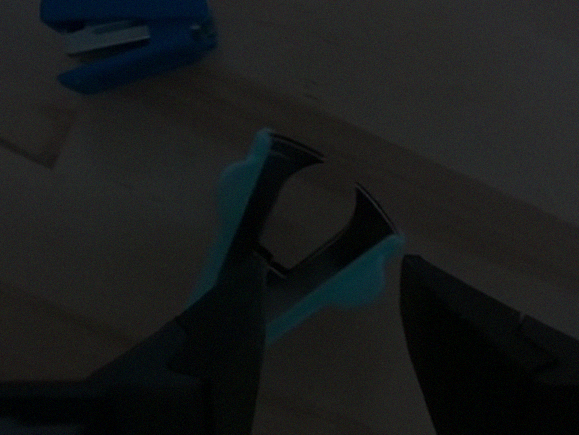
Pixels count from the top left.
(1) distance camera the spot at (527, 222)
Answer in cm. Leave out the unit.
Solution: 12.2
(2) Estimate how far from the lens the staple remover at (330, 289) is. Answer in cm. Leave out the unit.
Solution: 10.1
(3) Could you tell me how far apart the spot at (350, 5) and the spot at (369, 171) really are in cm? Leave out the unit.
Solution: 4.4
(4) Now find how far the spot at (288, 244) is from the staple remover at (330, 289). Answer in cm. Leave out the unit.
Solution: 2.5
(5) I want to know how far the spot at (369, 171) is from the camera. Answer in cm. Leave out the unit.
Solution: 12.2
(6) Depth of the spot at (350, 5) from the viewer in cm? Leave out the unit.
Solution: 12.1
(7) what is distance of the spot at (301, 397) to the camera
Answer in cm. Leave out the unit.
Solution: 12.4
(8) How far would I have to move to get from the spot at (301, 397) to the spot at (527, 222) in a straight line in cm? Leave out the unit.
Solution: 7.4
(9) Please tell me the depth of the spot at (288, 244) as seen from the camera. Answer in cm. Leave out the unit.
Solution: 12.3
